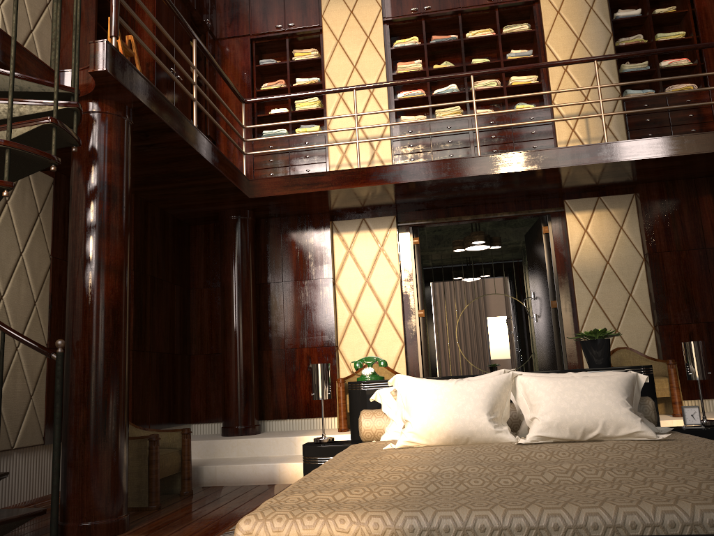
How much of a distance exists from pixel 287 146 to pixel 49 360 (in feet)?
9.80

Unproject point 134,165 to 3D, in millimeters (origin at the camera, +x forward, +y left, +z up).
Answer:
(4257, 1529, 703)

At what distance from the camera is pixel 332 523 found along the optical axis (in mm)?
1322

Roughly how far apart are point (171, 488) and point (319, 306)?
204cm

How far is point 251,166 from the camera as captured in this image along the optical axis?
603cm

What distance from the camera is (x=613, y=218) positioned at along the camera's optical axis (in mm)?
5392

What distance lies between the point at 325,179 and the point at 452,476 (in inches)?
143

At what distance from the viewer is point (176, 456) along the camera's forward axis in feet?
13.0

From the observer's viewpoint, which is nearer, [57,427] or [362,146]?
[57,427]

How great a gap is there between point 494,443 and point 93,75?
2.53 meters

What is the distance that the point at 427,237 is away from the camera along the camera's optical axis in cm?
723

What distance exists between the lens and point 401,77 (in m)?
6.13

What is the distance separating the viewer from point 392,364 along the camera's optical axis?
5445mm

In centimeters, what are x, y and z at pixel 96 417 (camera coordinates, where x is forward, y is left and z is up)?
(299, 126, -72)

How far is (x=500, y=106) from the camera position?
20.0 feet

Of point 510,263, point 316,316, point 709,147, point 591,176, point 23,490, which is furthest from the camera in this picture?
point 510,263

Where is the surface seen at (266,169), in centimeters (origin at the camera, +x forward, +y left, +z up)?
(601, 88, 96)

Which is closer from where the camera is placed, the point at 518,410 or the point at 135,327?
the point at 518,410

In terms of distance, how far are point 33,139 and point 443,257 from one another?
5.38m

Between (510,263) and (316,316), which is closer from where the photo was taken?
(316,316)

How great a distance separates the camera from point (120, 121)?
3328 mm

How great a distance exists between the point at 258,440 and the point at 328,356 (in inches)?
40.0

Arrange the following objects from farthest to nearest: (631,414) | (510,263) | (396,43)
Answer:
(510,263), (396,43), (631,414)
